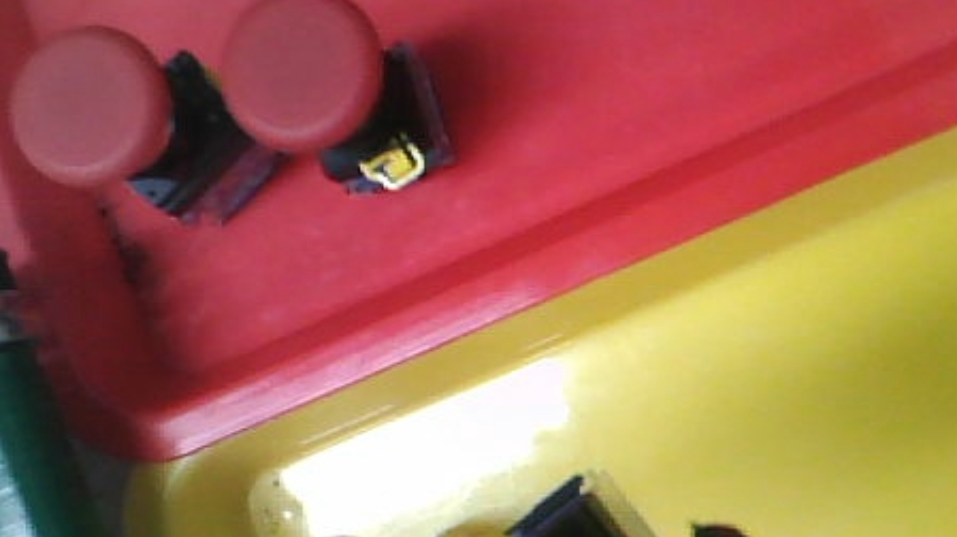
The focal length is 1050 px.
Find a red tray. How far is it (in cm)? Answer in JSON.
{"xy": [668, 35], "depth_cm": 29.9}
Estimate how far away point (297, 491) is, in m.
0.313
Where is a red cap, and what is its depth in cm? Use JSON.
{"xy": [303, 50], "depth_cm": 23.7}
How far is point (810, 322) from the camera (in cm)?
29.2
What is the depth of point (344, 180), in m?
0.279
